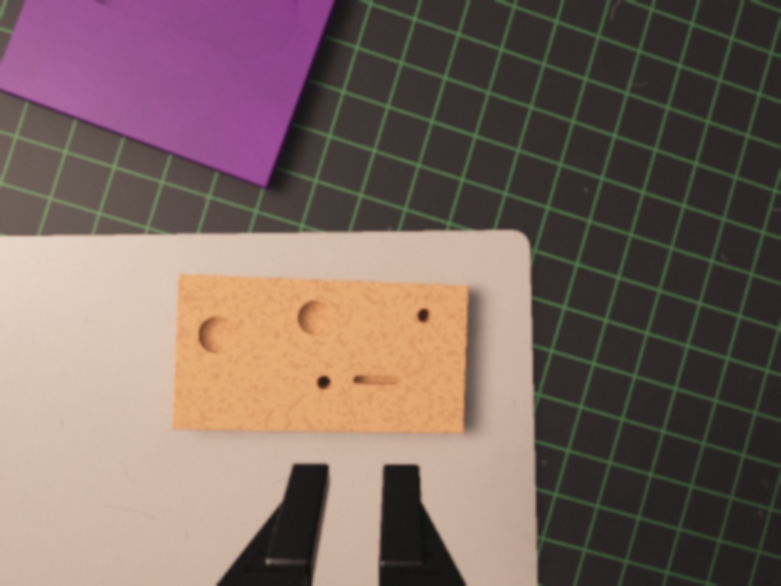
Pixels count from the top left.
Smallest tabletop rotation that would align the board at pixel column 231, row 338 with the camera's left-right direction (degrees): 2
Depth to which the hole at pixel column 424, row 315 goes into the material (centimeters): 1.0
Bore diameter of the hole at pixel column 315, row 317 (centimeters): 1.6
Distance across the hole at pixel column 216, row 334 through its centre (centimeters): 1.7
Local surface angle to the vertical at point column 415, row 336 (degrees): 90
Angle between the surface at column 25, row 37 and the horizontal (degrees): 0
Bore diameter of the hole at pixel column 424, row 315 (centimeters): 0.7
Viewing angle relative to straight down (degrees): 5
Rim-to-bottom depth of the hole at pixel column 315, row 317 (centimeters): 0.4
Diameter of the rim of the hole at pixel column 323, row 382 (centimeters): 0.7
